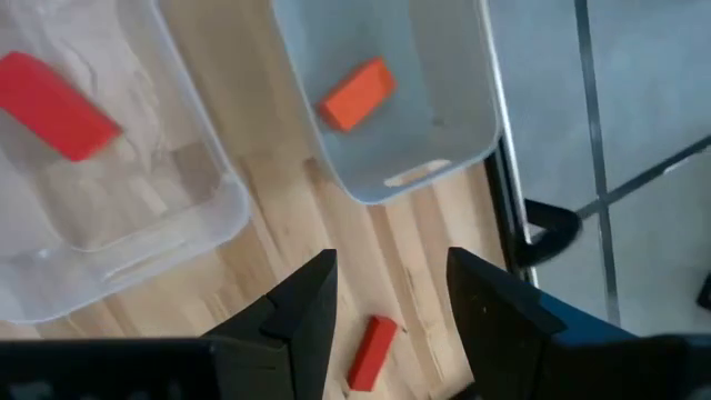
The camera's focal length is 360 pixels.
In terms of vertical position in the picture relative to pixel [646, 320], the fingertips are further up.
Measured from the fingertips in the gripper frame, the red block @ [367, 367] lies 0.6 centimetres left, 22.6 centimetres down and 18.1 centimetres forward.
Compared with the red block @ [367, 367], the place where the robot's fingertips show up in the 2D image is higher.
